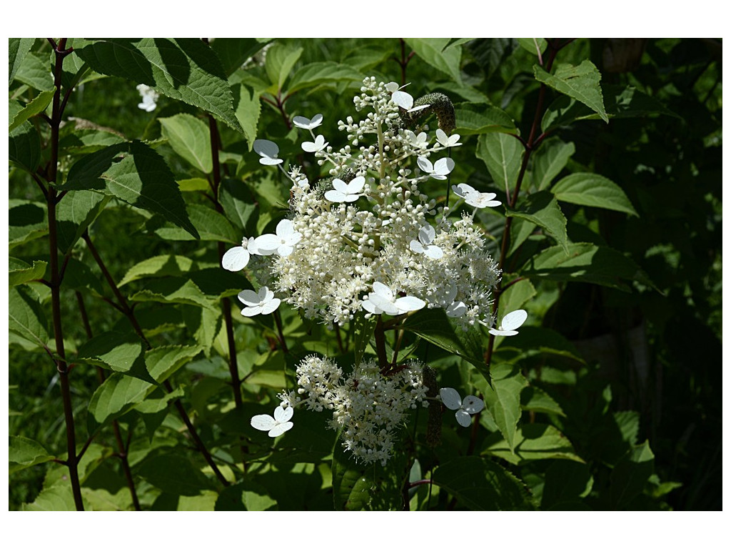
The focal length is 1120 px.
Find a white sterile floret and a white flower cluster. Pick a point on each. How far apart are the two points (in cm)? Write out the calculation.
White sterile floret: pixel (390, 302), depth ≈ 51.2 cm
White flower cluster: pixel (377, 222), depth ≈ 53.7 cm
Gap across the image ≈ 3.8 cm
Depth gap = 53.7 - 51.2 = 2.5 cm
Distance = √(gap across the image² + depth gap²) = √(3.8² + 2.5²) = 4.5 cm
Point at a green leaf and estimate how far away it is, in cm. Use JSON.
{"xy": [168, 70], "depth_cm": 56.9}
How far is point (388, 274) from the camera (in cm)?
53.1
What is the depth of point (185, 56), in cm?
57.2
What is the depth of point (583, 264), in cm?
69.6
